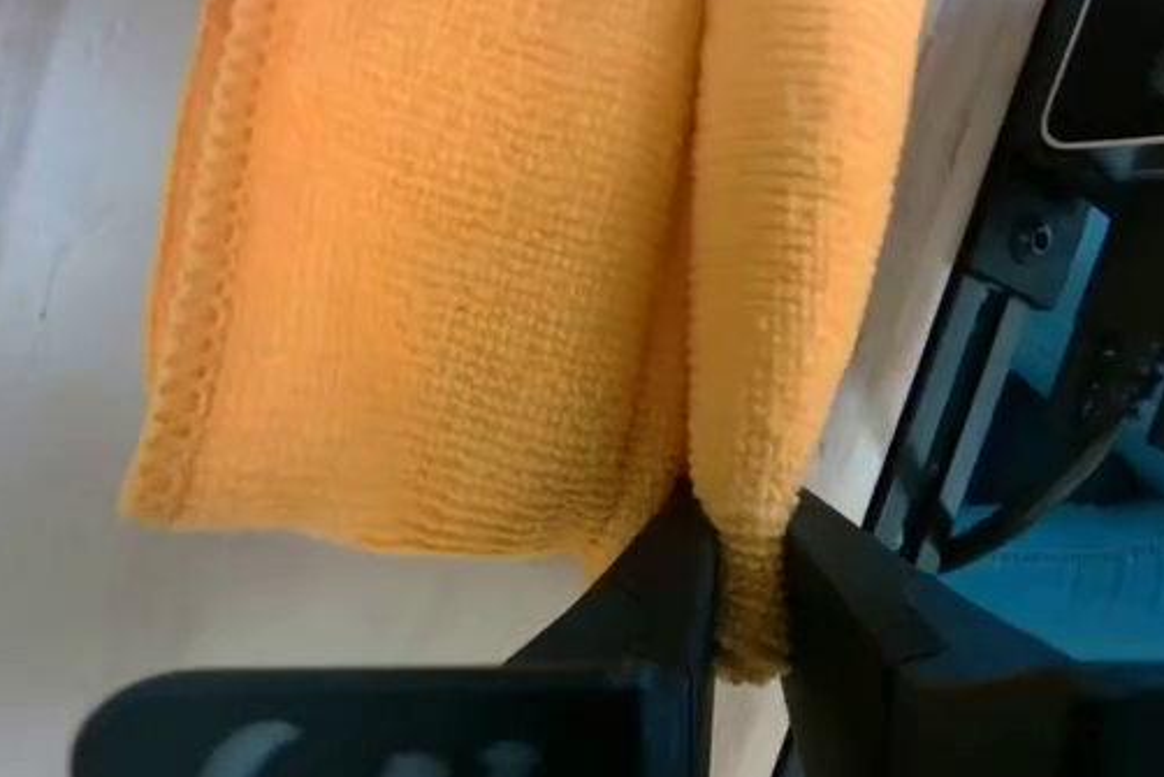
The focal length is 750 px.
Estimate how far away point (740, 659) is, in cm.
8.9
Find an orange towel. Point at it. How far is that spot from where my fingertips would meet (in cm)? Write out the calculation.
Where the fingertips would meet: at (734, 517), depth ≈ 11.0 cm
Orange towel: at (536, 161), depth ≈ 9.9 cm
Forward = object depth - fingertip depth = 9.9 - 11.0 = -1.1 cm
Right of the fingertips ≈ -2.7 cm
Down from the fingertips ≈ -4.9 cm
Distance = √(forward² + right² + down²) = √((-1.1)² + (-2.7)² + (-4.9)²) = 5.7 cm
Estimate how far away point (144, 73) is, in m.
0.083
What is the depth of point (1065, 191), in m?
0.130
